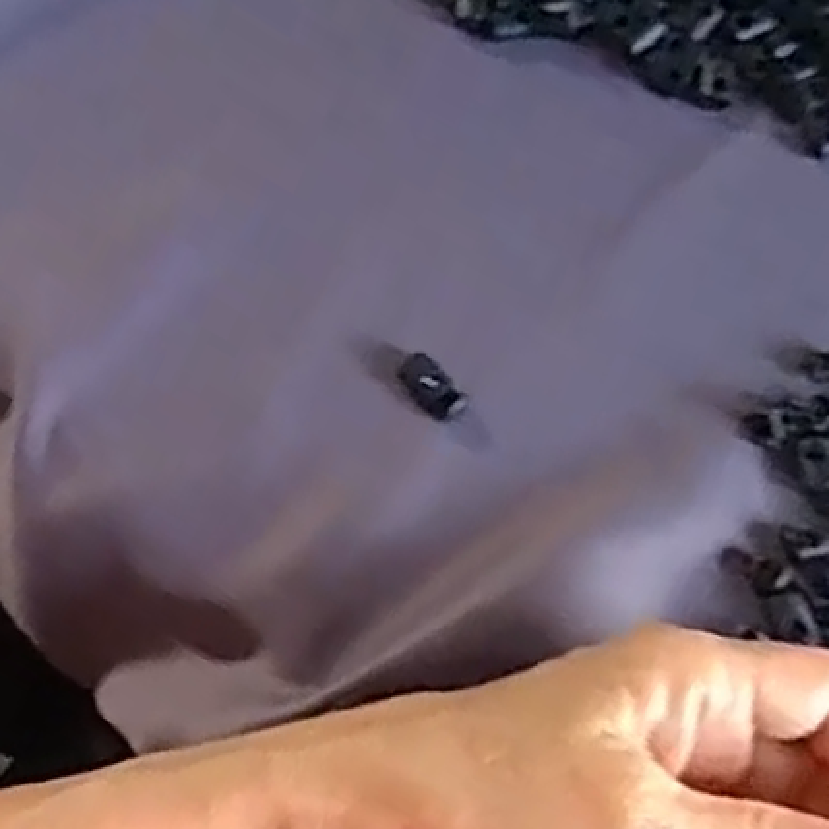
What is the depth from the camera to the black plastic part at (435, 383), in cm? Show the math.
Opposite edges: (403, 358), (459, 418)
Actual size across the view ≈ 2.3 cm
Apparent size = √((459 − 403)² + (418 − 358)²) = 82 px
Focal length ≈ 1240 px
Depth = focal length × actual size ÷ apparent size = 1240 × 2.3 ÷ 82 = 34.8 cm
